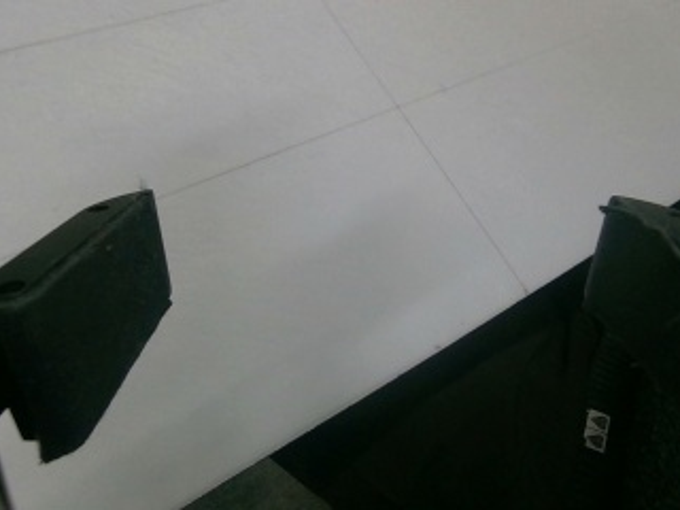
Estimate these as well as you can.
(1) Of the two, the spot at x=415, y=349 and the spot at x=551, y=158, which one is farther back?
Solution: I'd go with the spot at x=551, y=158.
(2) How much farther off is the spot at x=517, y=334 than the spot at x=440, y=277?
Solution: Just about 32 mm.
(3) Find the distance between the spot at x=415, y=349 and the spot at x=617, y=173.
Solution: Roughly 149 mm.
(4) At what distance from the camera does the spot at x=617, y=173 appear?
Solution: I'd say 235 mm.
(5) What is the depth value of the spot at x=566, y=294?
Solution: I'd say 226 mm.
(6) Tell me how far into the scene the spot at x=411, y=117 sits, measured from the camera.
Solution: Roughly 225 mm.
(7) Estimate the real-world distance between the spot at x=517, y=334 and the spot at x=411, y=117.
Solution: roughly 119 mm
